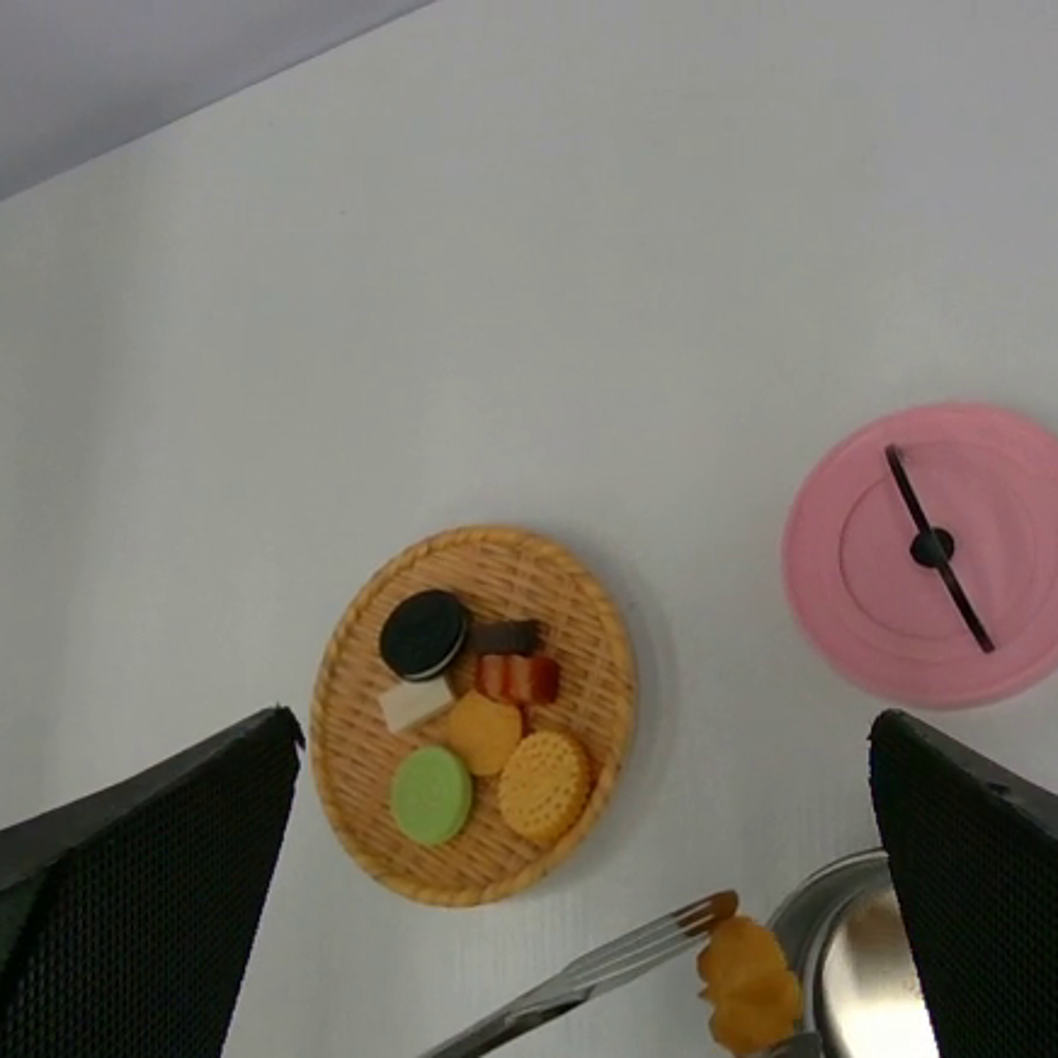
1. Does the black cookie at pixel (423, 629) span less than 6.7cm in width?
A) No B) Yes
B
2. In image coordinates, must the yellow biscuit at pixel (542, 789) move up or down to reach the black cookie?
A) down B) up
B
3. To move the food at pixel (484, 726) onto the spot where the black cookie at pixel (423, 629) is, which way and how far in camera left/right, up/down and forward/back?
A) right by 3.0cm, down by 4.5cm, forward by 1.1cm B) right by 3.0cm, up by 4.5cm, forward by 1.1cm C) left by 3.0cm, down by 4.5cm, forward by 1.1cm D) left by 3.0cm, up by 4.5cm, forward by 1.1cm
D
